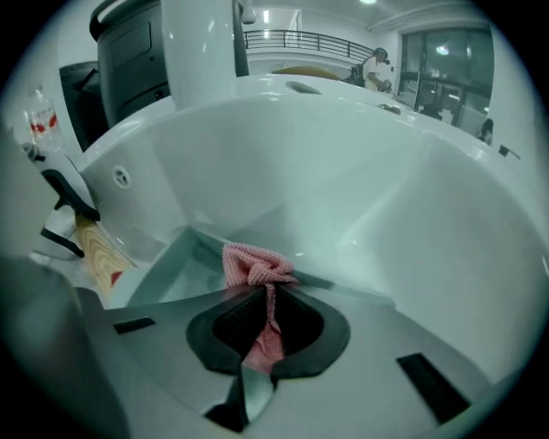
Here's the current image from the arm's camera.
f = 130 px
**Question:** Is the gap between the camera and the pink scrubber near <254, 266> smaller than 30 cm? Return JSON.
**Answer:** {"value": true}

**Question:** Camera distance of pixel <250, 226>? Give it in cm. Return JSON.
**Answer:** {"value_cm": 11.9}

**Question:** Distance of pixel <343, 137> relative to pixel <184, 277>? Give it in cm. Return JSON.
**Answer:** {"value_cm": 17.7}

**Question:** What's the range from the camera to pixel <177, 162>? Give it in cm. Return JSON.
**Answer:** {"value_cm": 7.6}

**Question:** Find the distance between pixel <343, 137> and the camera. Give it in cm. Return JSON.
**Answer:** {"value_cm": 7.2}

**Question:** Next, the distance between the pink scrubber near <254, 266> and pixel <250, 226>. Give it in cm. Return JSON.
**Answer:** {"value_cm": 3.6}

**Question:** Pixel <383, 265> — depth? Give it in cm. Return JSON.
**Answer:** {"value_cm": 9.7}

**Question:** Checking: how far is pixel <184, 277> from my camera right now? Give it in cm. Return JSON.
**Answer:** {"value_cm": 10.4}

